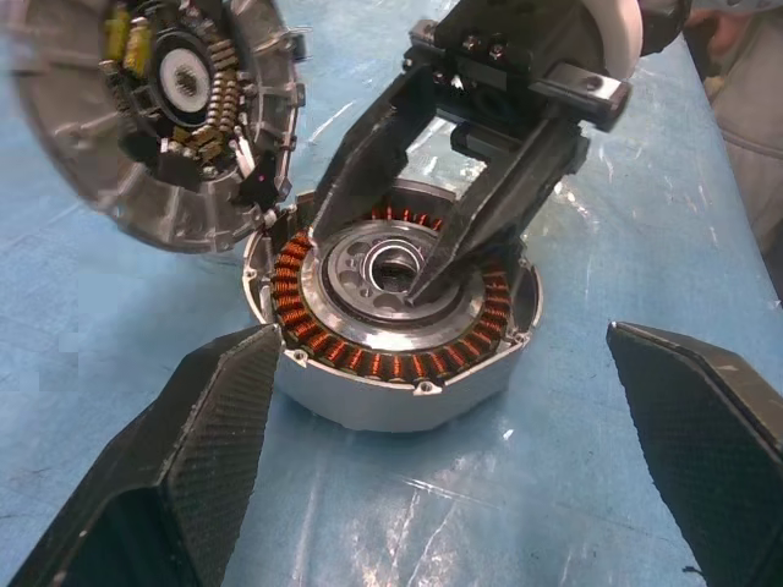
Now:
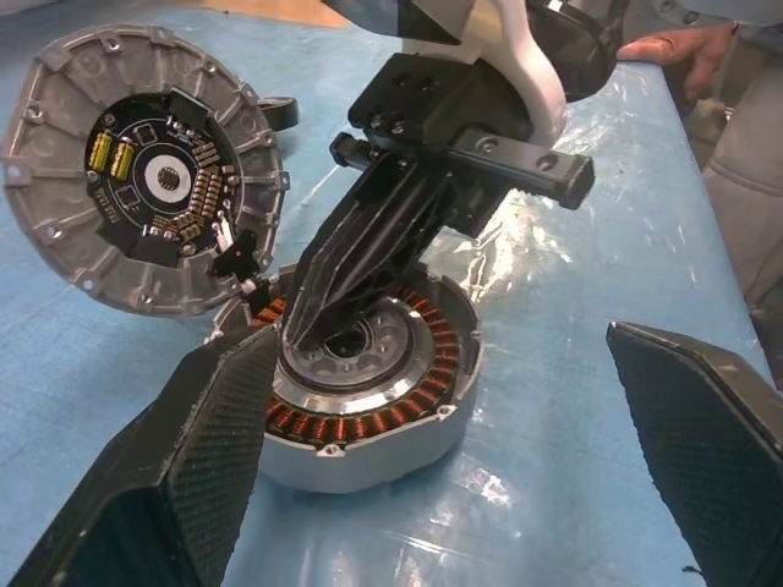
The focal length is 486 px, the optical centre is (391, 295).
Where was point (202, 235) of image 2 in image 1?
[221, 155]
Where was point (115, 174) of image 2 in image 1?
[131, 68]
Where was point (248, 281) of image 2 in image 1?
[271, 212]
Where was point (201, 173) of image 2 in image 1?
[218, 77]
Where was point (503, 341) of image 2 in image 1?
hidden
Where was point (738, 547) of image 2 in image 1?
on the gripper
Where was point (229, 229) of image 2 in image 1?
[249, 149]
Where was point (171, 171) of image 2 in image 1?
[189, 72]
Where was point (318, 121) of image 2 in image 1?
hidden
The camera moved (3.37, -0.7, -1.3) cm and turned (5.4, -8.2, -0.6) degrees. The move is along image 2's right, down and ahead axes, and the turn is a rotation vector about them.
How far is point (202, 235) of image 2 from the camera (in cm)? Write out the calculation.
In image 1: (221, 155)
Lens distortion: small
With the camera's turn undone = (221, 155) rotated by (-5.4, 8.2, 0.6) degrees = (300, 206)
Shift in x = 300 - 202 = 98 px
Pixels from centre = 300 - 391 = -91 px
Depth = (focal length · move right - pixels from centre · move ahead) / shift = (486 · 3.37 - (-91) · (-1.3)) / 98 = (1637.82 - 118.3) / 98 = 1519.52 / 98 = 15.5 cm
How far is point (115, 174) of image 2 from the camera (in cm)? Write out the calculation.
In image 1: (131, 68)
Lens distortion: small
With the camera's turn undone = (131, 68) rotated by (-5.4, 8.2, 0.6) degrees = (224, 131)
Shift in x = 224 - 115 = 109 px
Pixels from centre = 224 - 391 = -167 px
Depth = (focal length · move right - pixels from centre · move ahead) / shift = (486 · 3.37 - (-167) · (-1.3)) / 109 = (1637.82 - 217.1) / 109 = 1420.72 / 109 = 13.0 cm
